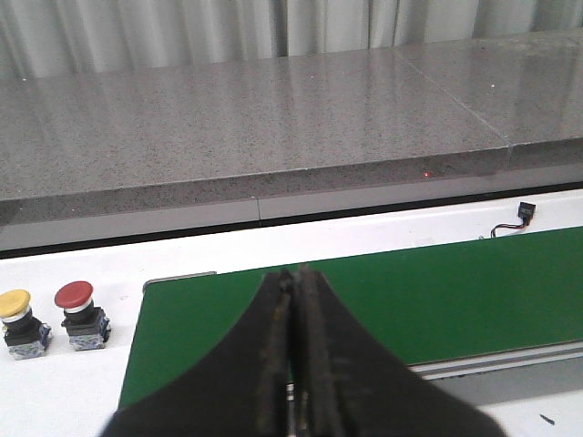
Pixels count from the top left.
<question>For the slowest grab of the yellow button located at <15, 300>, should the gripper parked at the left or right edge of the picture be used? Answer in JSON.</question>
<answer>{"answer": "right"}</answer>
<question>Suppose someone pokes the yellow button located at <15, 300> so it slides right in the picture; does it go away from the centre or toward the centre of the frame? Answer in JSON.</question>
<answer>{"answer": "toward the centre"}</answer>
